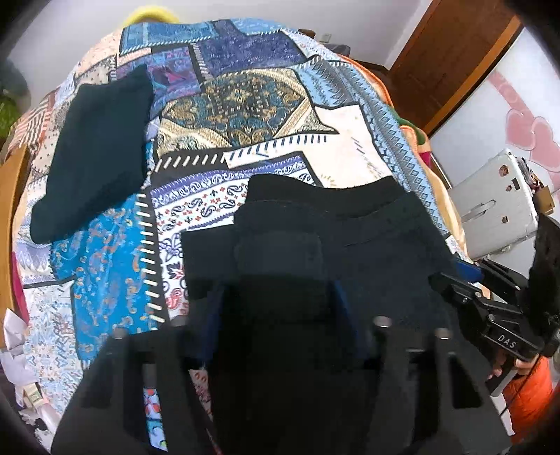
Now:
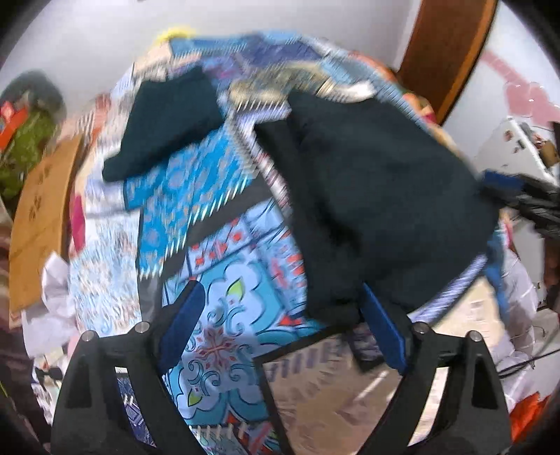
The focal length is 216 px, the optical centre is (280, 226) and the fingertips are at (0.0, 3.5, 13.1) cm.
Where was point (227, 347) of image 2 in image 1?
out of view
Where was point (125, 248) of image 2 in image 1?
[63, 330]
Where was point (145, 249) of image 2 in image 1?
[80, 337]
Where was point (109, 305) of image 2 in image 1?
[65, 390]
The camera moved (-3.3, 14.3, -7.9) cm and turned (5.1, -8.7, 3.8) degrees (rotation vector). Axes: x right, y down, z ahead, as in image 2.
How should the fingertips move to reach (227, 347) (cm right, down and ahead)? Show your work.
Match in image 1: out of view, so can't triangulate
Estimated depth ~ 13.8 cm
Right of the camera ~ -3.9 cm
Down from the camera ~ 9.0 cm
Offset = (right, down, depth) - fingertips = (-3.9, 9.0, 13.8) - (0.0, 3.5, 13.1) = (-3.9, 5.5, 0.7) cm
If I closed now, would that point be between the fingertips? no
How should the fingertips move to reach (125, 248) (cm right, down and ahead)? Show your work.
Match in image 1: (63, 330)
Lens distortion: too large to triangulate
Estimated depth ~ 25.1 cm
Right of the camera ~ -22.5 cm
Down from the camera ~ 3.2 cm
Offset = (right, down, depth) - fingertips = (-22.5, 3.2, 25.1) - (0.0, 3.5, 13.1) = (-22.5, -0.3, 12.0) cm
If I closed now, would that point be between the fingertips? no
